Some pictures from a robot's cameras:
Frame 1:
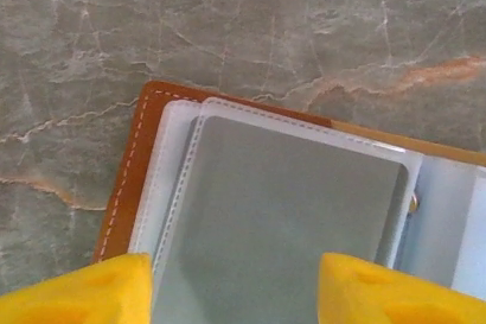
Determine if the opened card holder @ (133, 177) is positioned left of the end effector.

yep

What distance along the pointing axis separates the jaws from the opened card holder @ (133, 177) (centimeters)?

4.8 centimetres

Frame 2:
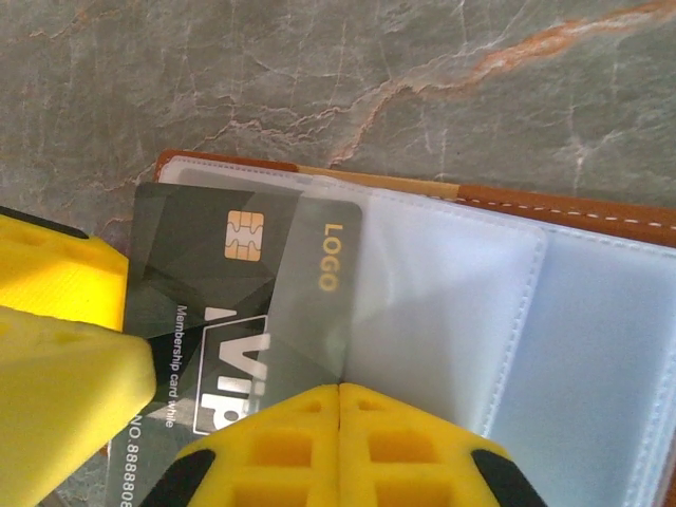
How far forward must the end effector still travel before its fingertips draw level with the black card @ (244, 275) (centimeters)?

1.4 centimetres

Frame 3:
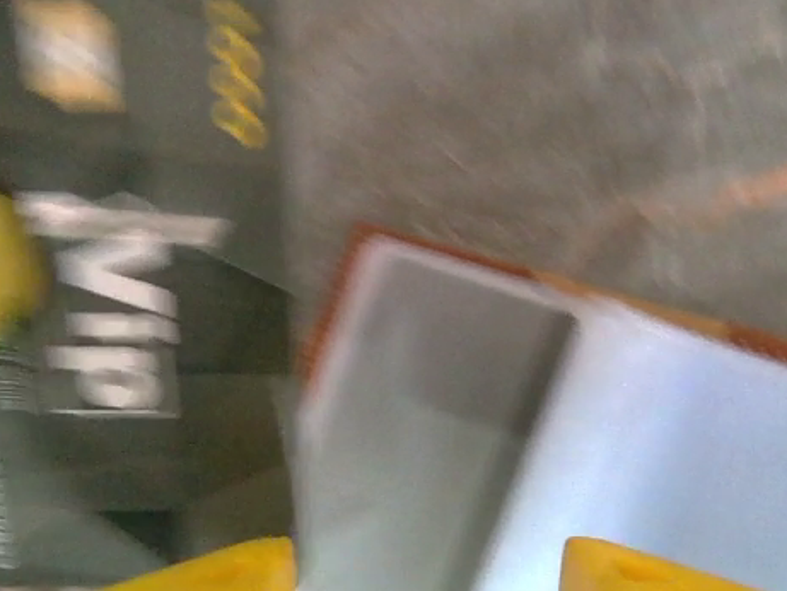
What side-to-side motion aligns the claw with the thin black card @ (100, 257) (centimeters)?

left: 4.4 centimetres

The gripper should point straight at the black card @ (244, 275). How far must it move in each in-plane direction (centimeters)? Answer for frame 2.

left: 2.3 centimetres, then up: 2.6 centimetres

